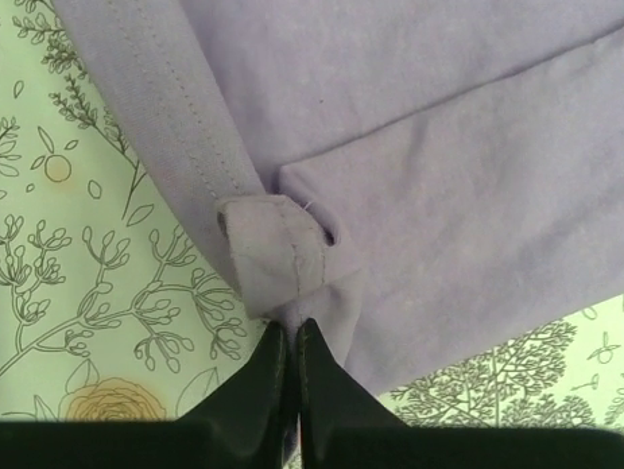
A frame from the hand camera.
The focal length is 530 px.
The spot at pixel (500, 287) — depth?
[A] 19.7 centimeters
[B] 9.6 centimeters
A
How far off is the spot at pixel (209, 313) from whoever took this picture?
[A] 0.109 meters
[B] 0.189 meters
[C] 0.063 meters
B
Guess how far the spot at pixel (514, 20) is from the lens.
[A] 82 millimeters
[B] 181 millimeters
B
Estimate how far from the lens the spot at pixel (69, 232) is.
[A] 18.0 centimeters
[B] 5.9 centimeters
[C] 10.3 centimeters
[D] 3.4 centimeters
A
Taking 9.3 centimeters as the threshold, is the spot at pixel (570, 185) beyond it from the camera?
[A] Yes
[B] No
A
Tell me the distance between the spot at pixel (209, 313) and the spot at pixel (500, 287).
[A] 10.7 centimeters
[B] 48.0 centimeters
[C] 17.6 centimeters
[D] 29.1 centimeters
A
